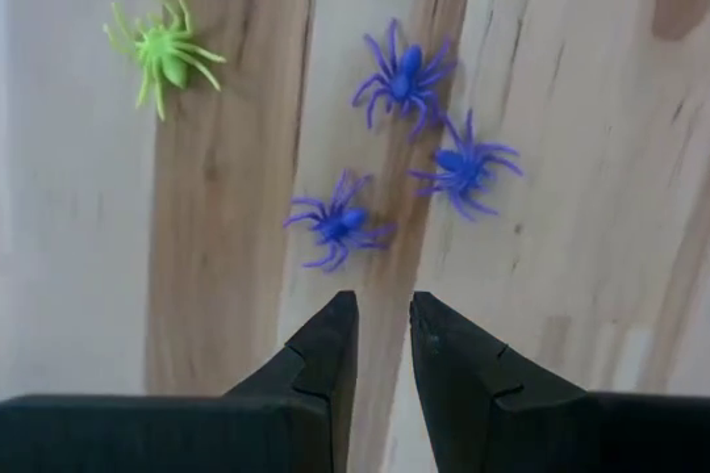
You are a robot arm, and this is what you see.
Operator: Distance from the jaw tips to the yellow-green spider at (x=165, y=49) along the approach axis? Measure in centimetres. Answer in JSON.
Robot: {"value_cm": 3.8}
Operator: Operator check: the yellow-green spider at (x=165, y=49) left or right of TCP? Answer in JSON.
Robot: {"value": "left"}
